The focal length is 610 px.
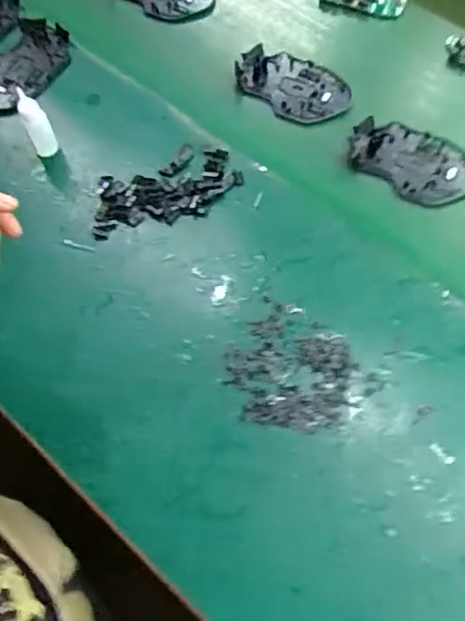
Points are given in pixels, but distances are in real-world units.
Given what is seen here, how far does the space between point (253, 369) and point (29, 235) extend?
0.767 feet

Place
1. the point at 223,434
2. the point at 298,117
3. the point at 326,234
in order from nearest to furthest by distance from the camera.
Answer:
the point at 223,434 → the point at 326,234 → the point at 298,117

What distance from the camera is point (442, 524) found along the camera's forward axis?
42.3 centimetres

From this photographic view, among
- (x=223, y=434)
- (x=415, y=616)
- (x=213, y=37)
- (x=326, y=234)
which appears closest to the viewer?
(x=415, y=616)

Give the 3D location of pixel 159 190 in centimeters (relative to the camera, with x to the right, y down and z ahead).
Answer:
(-6.5, -10.7, 54.0)

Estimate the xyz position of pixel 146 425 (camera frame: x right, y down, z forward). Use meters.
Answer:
(-0.065, 0.086, 0.463)

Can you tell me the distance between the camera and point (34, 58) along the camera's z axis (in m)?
0.615

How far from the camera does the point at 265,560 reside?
0.415 metres

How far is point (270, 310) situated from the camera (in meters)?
0.487

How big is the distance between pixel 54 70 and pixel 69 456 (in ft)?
1.269

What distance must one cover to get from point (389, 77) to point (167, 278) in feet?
1.038

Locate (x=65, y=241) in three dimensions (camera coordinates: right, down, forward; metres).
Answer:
(-0.147, -0.061, 0.532)

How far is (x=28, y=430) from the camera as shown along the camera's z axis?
46.0 cm

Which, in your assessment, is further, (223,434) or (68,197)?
(68,197)

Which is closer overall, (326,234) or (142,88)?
(326,234)

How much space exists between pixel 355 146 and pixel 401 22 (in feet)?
0.623

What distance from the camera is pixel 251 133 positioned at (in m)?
0.574

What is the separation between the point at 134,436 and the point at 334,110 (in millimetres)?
354

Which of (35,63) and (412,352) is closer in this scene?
(412,352)

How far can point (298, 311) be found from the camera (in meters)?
0.485

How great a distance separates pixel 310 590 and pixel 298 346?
169 millimetres

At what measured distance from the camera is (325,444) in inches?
17.39

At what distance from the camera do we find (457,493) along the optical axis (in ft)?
1.411
